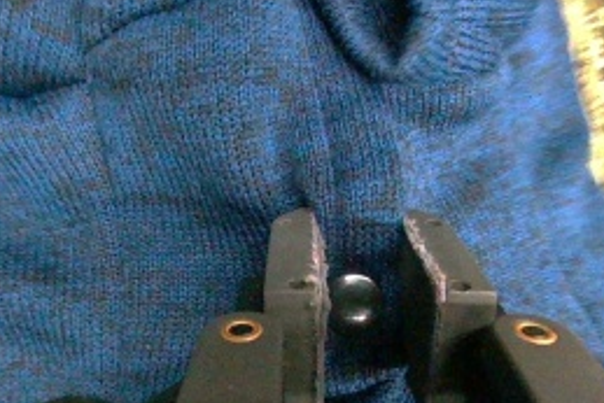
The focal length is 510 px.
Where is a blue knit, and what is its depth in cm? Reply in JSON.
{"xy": [150, 92], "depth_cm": 10.9}
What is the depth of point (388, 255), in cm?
11.2
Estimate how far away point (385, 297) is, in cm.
10.8
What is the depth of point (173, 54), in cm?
10.8
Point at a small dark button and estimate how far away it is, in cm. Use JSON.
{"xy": [355, 294], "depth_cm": 10.1}
